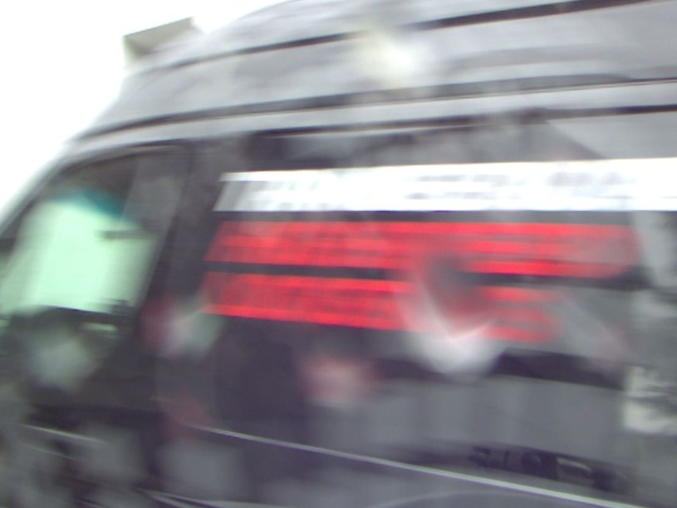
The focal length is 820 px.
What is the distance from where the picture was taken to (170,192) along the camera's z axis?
2323 millimetres

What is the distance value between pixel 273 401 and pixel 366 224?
47cm

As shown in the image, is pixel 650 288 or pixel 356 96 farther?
pixel 356 96

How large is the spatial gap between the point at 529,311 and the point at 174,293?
101cm

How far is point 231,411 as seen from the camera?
1992 mm

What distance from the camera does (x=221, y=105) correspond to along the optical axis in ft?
7.98

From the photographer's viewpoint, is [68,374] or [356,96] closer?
[356,96]

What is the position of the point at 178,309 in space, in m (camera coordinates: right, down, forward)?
(-0.43, 0.15, 2.21)

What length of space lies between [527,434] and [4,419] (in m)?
1.65

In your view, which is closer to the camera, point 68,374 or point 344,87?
point 344,87

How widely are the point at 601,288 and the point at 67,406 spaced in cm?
148

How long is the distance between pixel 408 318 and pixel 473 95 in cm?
52

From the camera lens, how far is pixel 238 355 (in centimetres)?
204

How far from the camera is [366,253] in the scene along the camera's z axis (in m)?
1.92

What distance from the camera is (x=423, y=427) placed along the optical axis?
172 centimetres

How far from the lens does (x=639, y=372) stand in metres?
1.49

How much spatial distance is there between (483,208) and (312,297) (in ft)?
1.61

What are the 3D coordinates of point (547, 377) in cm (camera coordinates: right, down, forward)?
(42, 24, 160)

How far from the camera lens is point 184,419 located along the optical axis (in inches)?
82.4

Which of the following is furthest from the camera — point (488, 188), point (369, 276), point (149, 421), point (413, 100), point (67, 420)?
point (67, 420)

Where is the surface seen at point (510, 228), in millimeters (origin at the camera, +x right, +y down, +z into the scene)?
(374, -52, 1790)

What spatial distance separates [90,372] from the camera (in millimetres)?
2418

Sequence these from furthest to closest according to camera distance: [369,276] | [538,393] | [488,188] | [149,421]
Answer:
[149,421] > [369,276] > [488,188] > [538,393]
